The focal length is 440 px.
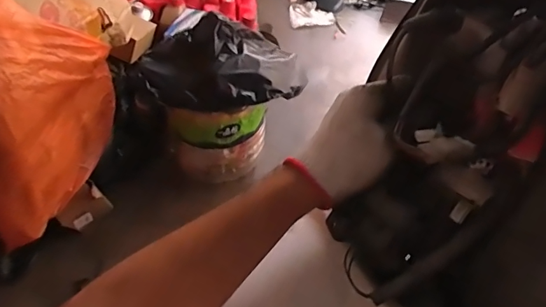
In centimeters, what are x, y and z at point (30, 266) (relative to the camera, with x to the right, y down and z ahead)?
(-55.6, 25.8, 105.0)

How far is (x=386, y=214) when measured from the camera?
356 mm

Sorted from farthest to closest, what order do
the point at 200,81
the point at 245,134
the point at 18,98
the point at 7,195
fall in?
the point at 245,134 → the point at 200,81 → the point at 7,195 → the point at 18,98

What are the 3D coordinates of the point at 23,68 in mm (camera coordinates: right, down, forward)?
(-408, -141, 735)

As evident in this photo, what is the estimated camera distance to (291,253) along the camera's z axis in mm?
455

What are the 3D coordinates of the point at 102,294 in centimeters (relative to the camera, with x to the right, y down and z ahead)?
(-12.3, 10.2, 33.1)

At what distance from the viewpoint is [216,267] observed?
349mm

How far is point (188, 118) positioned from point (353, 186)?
0.732 m

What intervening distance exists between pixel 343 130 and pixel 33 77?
61.9 cm

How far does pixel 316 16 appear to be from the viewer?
1793 mm

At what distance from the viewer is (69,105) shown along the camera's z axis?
91.0cm

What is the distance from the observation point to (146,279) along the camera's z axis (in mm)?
339

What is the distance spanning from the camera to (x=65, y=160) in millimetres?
935

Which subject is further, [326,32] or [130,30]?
[326,32]

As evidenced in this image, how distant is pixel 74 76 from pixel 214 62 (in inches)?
11.10

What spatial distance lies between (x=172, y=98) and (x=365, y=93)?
0.702m

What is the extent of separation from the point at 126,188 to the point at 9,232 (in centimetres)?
36.4

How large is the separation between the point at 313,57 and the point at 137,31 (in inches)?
31.46

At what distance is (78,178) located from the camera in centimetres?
100.2

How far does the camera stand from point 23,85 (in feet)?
2.443

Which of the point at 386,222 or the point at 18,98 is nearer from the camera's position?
the point at 386,222

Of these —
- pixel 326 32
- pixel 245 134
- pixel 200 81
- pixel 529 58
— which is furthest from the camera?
pixel 326 32

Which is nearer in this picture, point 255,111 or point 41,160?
point 41,160
